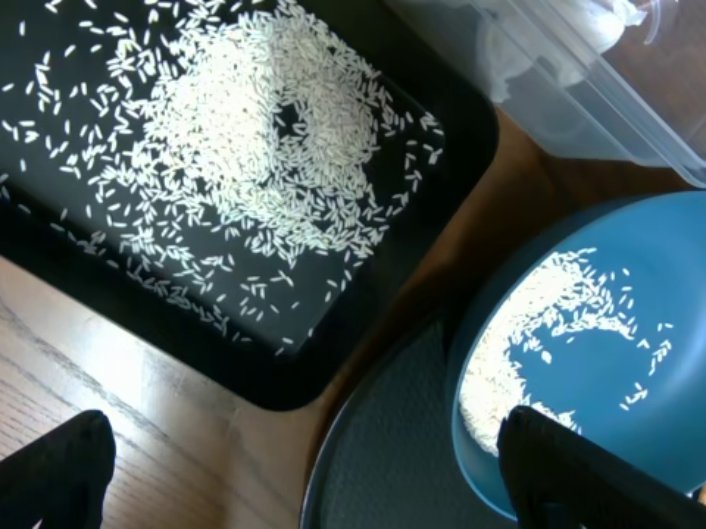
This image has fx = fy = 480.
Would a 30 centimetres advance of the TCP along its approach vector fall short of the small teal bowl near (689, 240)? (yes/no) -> no
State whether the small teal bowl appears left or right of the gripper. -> right
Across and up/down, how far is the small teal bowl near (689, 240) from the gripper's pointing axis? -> right: 21.2 centimetres and down: 3.0 centimetres
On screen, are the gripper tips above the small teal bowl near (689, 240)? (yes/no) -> no
